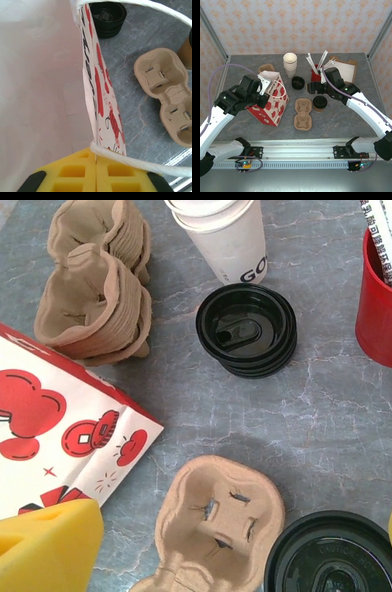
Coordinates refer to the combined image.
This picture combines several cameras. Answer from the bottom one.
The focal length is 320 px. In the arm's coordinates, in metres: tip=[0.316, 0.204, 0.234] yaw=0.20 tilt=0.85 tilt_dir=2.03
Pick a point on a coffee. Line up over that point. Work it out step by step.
Coffee: at (333, 558)
Where the gripper would land: (311, 512)
Error right in the picture: about 0.021 m
Error up in the picture: about -0.025 m
Picture right, in the arm's axes = (cos(yaw), sin(yaw)) = (cos(0.20), sin(0.20)) = (0.980, 0.199)
Picture up, in the arm's axes = (-sin(yaw), cos(yaw)) = (-0.199, 0.980)
Move = error right * picture right + error up * picture up = 0.021 * (0.980, 0.199) + (-0.025) * (-0.199, 0.980) = (0.026, -0.020) m
Target = tip + move = (0.316, 0.204) + (0.026, -0.020) = (0.342, 0.184) m
Length of the move = sqrt(0.026^2 + (-0.020)^2) = 0.033 m
Lined up before the move (within 0.02 m)? 0.033 >= 0.02, so no
